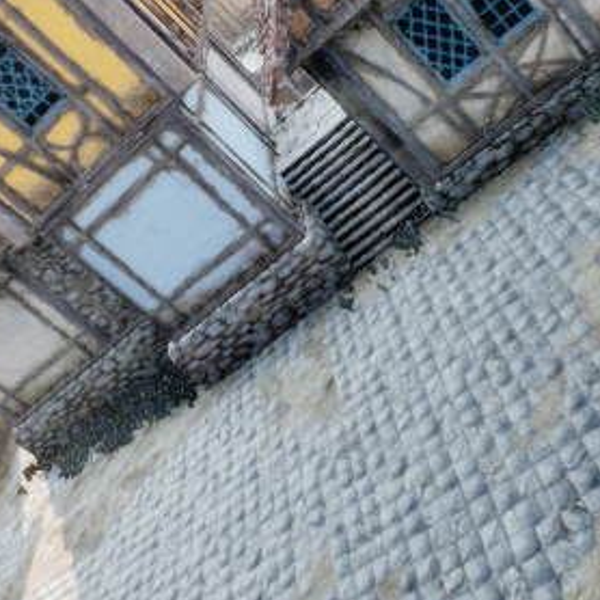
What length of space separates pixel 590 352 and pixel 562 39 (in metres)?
4.53

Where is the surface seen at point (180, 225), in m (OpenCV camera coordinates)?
(-1.92, -1.20, 10.72)

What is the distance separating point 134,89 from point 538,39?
18.5 ft

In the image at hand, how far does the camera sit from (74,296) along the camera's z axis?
43.1 feet

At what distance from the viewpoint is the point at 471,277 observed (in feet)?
30.7

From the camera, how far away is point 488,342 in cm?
848

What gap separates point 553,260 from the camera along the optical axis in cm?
855

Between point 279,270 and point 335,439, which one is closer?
point 335,439

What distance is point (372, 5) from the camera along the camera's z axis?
8.87 metres

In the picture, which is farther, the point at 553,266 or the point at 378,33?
the point at 378,33

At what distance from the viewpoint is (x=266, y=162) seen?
12.0 m

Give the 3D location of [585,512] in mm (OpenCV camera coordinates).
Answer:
(2369, 1722, 6560)

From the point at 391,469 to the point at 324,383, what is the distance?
2.06 meters

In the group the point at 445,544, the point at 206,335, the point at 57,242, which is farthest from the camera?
the point at 206,335

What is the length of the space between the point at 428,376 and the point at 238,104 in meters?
6.90

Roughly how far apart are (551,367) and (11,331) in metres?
10.1

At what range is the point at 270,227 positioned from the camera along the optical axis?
10.9m

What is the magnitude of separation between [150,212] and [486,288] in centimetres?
502

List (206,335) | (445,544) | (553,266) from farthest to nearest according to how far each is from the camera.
(206,335)
(553,266)
(445,544)

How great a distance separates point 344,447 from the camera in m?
9.09

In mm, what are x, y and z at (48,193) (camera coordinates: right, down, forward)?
(-3932, -1668, 10273)

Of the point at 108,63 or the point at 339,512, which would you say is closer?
the point at 339,512

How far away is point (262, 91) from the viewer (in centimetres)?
1556
